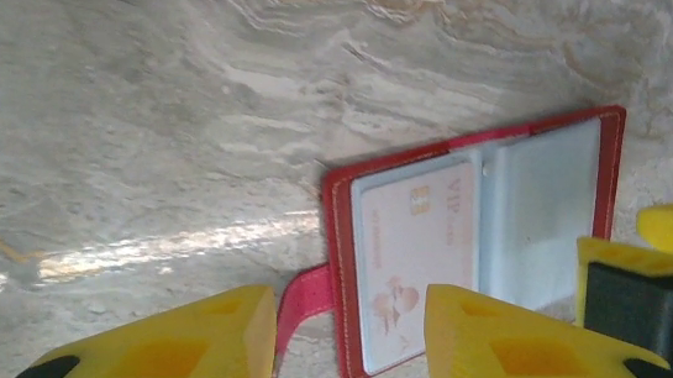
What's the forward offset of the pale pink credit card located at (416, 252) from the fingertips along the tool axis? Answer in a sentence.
Looking down the gripper's axis, the fingertips are behind the pale pink credit card located at (416, 252) by 9.5 centimetres.
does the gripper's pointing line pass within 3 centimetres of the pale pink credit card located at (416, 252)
no
